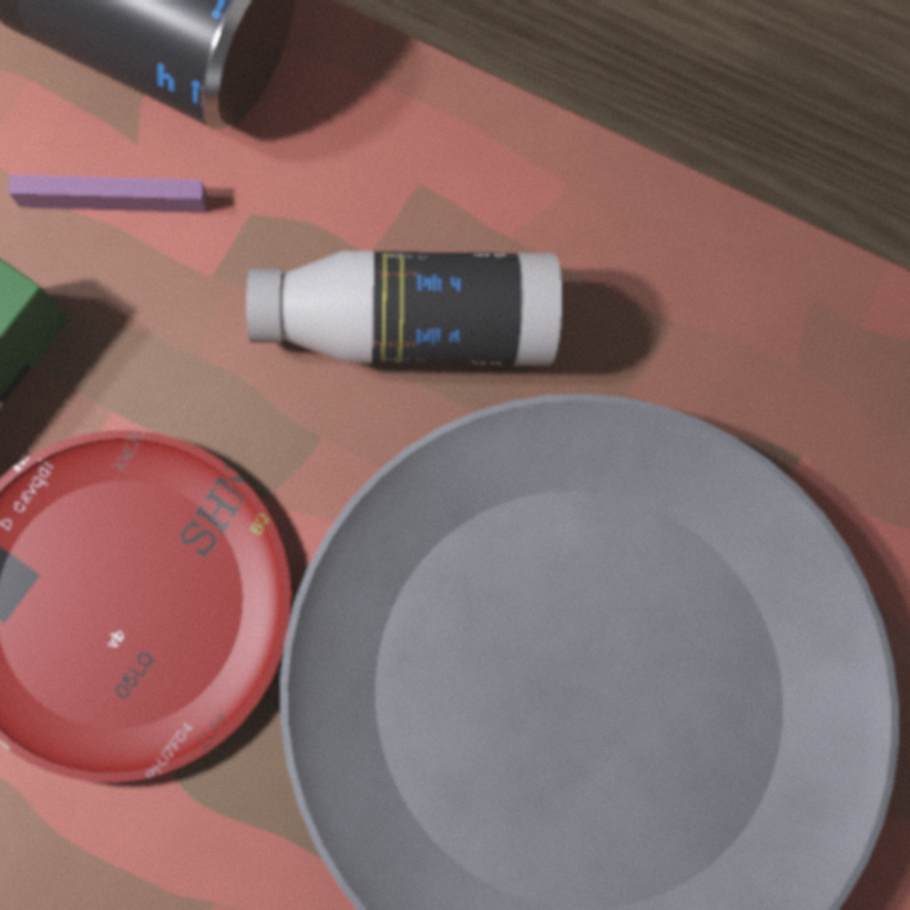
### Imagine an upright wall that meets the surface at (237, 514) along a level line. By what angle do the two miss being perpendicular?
about 21 deg

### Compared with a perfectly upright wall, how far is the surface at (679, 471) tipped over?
about 62 deg

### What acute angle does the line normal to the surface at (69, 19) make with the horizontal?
about 28 deg

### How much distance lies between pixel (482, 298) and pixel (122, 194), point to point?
about 16.2 cm

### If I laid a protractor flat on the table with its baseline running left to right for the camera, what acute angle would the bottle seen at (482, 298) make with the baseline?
about 0 deg

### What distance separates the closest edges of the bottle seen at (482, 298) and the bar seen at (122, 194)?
about 4.3 cm

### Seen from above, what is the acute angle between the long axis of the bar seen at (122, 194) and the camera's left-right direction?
about 1 deg

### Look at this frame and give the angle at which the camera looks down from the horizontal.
about 78 deg

